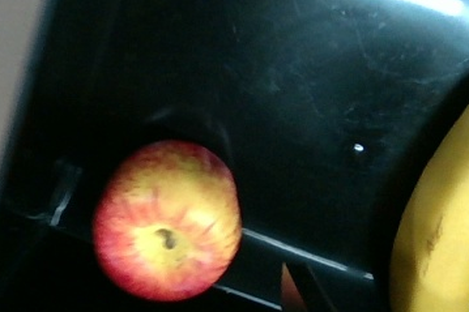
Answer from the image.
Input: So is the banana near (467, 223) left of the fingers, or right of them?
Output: right
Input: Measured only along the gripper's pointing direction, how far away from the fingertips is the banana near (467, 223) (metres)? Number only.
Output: 0.075
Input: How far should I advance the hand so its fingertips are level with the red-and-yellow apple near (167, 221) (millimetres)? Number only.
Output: 61
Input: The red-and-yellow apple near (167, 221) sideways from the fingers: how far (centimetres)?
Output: right by 1.2
